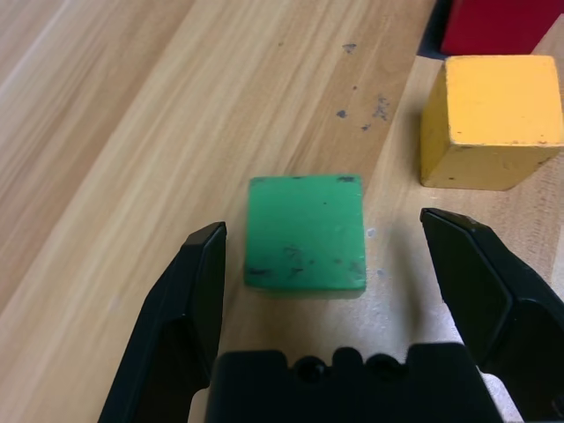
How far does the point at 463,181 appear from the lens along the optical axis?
0.484 ft

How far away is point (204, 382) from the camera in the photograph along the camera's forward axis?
0.090 metres

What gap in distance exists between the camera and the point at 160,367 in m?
0.071

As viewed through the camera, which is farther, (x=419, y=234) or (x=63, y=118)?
(x=63, y=118)

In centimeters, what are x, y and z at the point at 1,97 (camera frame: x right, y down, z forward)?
(-17.2, -7.0, 21.1)

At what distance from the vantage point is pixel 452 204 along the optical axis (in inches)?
6.10

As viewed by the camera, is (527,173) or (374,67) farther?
(374,67)

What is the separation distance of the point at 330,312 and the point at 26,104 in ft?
0.698

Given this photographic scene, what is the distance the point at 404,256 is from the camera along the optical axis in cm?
15.0

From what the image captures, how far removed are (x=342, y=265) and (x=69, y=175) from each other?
157mm

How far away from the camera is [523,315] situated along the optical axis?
0.248 feet

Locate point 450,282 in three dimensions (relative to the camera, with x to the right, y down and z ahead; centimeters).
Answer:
(5.1, 2.1, 10.5)

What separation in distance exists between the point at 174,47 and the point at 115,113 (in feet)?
0.179

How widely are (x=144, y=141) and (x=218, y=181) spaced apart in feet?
0.167

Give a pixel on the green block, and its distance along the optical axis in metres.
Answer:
[307, 231], 0.119 metres

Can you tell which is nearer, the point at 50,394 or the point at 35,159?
the point at 50,394

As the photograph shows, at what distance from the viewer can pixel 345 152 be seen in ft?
0.561

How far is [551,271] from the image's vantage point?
14.0 centimetres
